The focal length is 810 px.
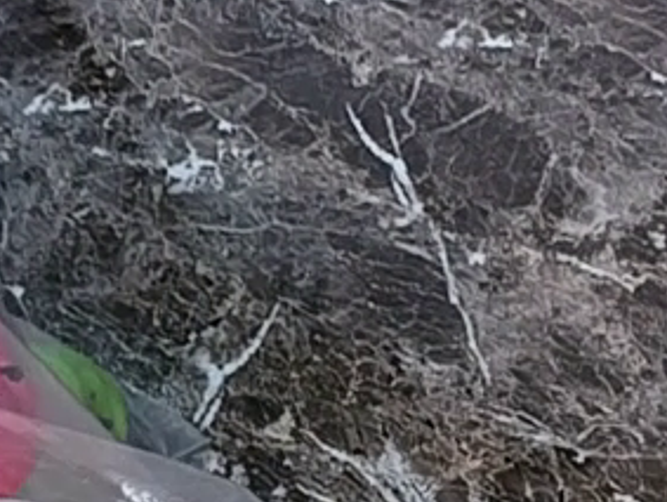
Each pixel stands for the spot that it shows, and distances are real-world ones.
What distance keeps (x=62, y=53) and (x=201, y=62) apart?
0.095 m

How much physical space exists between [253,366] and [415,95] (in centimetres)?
17.6

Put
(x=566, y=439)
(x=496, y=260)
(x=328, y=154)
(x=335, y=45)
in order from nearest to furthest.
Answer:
(x=566, y=439)
(x=496, y=260)
(x=328, y=154)
(x=335, y=45)

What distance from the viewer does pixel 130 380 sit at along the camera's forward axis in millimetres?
377

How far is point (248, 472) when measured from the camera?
1.157 feet

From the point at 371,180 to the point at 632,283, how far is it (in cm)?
14.3

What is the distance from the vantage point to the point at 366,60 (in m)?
0.457

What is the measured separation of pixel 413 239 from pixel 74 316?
0.577ft

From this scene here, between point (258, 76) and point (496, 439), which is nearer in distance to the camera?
point (496, 439)

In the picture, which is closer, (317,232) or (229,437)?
(229,437)

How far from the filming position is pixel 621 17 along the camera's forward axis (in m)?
0.462

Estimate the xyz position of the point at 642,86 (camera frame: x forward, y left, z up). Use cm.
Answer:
(43.7, -17.8, 9.5)

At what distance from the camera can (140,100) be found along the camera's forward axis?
1.503ft

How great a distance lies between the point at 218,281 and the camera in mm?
398

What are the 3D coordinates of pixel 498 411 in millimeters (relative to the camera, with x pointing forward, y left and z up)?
(358, -76, -71)

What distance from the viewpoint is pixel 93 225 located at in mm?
420

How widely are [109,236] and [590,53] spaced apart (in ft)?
0.958

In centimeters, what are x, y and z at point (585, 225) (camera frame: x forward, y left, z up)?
(39.9, -12.8, 1.5)

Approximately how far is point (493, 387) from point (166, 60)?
270 mm

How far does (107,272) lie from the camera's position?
405mm

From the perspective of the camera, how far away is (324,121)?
0.439 m

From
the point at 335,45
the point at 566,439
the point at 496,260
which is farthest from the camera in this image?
the point at 335,45
